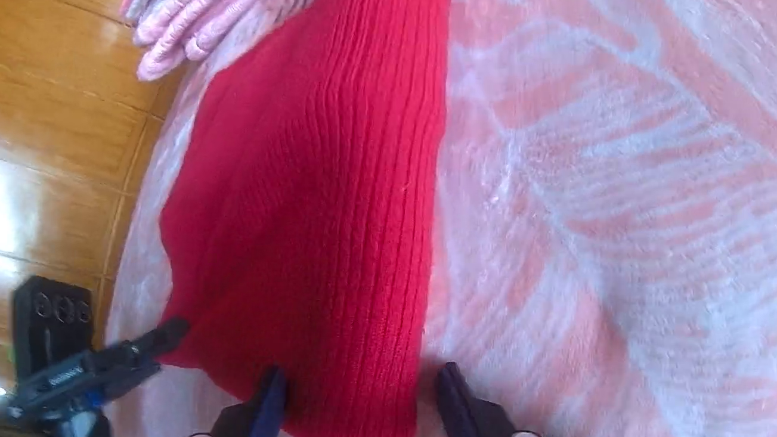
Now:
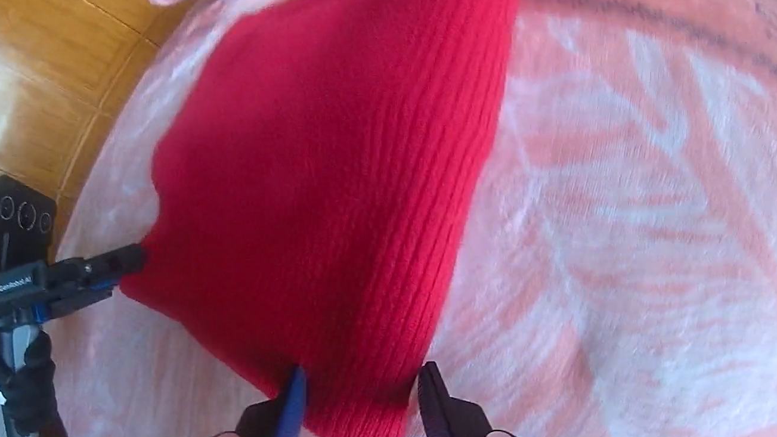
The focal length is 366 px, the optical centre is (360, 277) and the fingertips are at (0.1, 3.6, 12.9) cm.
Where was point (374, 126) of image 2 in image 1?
[310, 125]
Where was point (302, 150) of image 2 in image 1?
[269, 178]
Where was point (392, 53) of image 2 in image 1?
[317, 55]
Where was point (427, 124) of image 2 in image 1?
[353, 105]
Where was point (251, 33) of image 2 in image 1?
[228, 85]
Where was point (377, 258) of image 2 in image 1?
[332, 248]
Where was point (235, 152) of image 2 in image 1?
[219, 197]
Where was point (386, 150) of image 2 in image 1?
[325, 143]
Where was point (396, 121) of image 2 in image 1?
[327, 113]
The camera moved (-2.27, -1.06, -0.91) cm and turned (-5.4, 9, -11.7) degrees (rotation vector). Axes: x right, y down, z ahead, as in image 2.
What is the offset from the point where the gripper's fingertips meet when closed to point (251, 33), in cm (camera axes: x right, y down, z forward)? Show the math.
Same point in image 1: (228, 85)
Lens distortion: too large to triangulate
Depth ≈ 21.0 cm
Right of the camera ≈ -7.7 cm
Down from the camera ≈ -17.4 cm
Offset = (right, down, depth) − fingertips = (-7.7, -17.4, 21.0) − (0.1, 3.6, 12.9) = (-7.8, -21.0, 8.1) cm
If I closed now, would that point be between the fingertips? no
